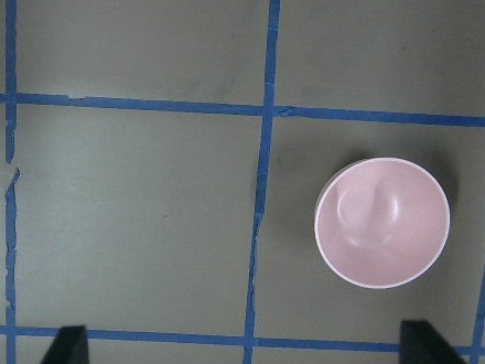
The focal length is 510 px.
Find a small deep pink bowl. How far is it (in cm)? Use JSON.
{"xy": [383, 214], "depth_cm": 49.3}
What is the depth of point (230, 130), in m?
0.485
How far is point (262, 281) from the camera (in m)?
0.510
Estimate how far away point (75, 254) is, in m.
0.503
